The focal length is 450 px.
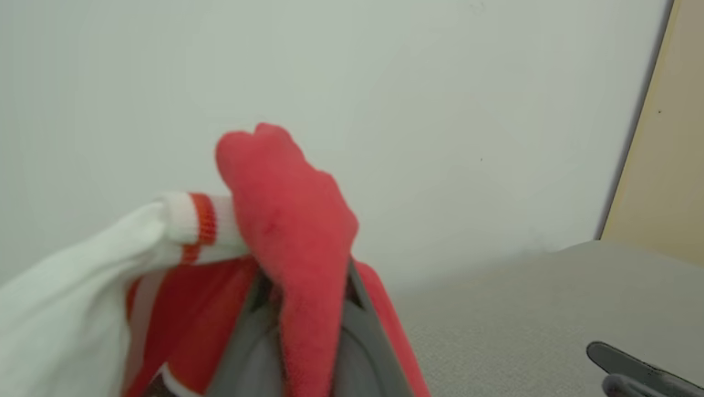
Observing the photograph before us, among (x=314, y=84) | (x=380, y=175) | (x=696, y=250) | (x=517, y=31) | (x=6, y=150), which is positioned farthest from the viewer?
(x=696, y=250)

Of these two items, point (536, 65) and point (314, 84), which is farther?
point (536, 65)

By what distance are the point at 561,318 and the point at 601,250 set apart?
0.400m

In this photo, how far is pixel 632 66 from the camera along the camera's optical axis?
143.3cm

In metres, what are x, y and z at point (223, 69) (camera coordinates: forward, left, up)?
(0.554, 0.166, 0.165)

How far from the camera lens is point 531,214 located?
1.280 metres

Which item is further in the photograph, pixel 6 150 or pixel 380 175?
pixel 380 175

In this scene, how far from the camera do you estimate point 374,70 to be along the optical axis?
742 mm

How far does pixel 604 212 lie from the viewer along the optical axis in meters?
1.611

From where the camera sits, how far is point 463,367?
594 mm

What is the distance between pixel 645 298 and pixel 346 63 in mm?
655

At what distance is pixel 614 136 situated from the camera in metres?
1.498

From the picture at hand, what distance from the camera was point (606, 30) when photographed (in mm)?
1267

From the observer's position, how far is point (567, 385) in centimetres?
57.9

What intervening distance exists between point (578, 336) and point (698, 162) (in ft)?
2.979

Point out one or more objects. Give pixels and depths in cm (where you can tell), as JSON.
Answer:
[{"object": "red fabric", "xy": [284, 205]}, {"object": "sofa", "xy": [531, 333], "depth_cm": 68.2}]

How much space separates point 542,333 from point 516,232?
59.3 centimetres

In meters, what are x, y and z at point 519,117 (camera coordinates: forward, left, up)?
(1.095, -0.383, 0.190)
